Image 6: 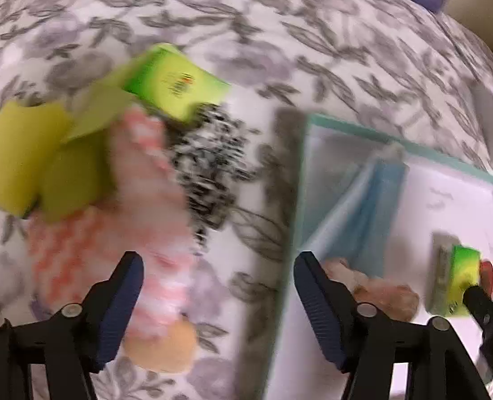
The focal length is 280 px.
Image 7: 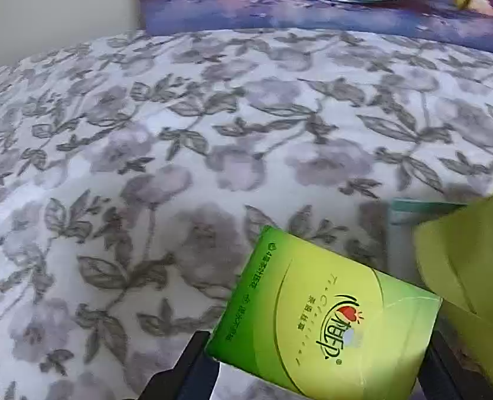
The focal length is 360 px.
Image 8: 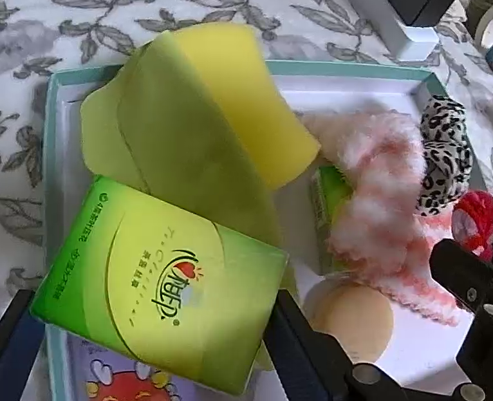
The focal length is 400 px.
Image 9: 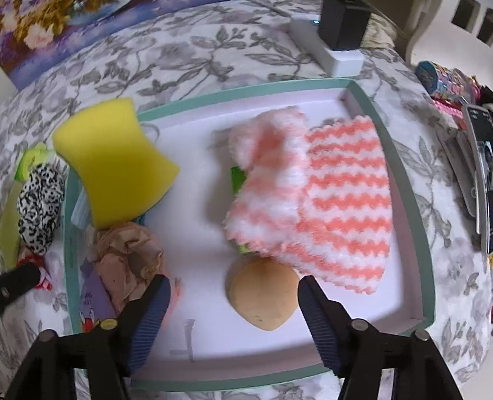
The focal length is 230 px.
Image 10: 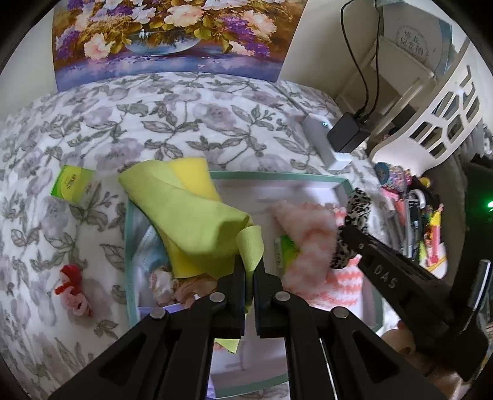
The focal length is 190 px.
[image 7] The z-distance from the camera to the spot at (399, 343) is 9 centimeters.
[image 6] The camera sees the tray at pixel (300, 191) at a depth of 17 centimeters.
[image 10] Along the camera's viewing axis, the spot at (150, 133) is 24 centimeters out.
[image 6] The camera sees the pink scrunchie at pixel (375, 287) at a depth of 15 centimeters.
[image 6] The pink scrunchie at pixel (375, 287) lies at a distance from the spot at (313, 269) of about 8 centimeters.
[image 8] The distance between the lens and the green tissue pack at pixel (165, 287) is 10 centimeters.
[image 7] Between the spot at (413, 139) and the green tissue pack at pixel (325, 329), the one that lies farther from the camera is the spot at (413, 139).
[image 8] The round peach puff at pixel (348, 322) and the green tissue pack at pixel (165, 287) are 14 centimeters apart.
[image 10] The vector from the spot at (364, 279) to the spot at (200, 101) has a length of 39 centimeters.
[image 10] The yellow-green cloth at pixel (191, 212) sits 13 centimeters from the camera.
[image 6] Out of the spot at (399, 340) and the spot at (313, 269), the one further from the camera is the spot at (313, 269).
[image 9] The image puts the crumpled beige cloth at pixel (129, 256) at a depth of 14 centimeters.
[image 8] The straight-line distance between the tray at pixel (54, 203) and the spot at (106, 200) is 10 centimeters.
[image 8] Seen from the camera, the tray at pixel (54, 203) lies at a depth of 19 centimeters.
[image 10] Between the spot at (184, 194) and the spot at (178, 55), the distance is 37 centimeters.
